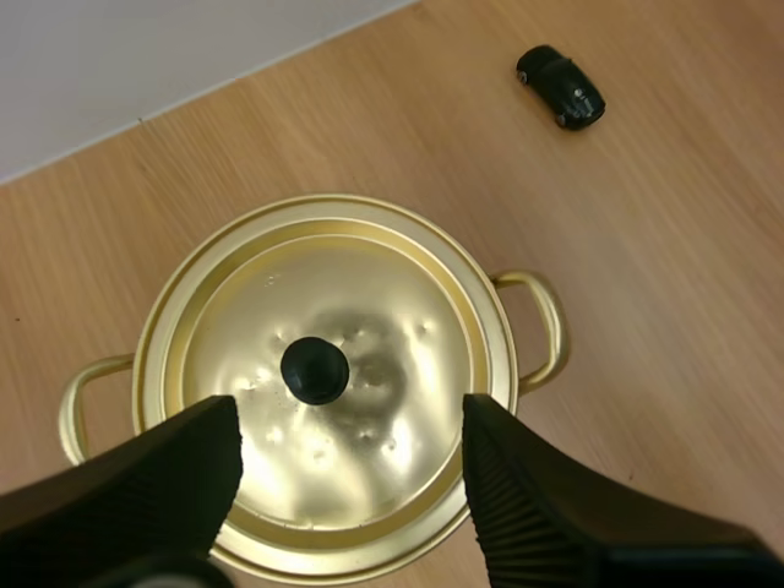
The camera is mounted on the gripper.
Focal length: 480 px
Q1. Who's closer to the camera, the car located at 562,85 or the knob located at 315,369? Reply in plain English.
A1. The car located at 562,85 and the knob located at 315,369 differ in depth, and the closer of them is the knob.

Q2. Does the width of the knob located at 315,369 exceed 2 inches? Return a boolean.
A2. false

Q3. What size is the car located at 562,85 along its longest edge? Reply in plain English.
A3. Measured along its longest side, the car located at 562,85 is about 2.6 inches.

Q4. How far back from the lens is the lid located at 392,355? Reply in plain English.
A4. Looking through the camera, the lid located at 392,355 is about 8.3 inches away.

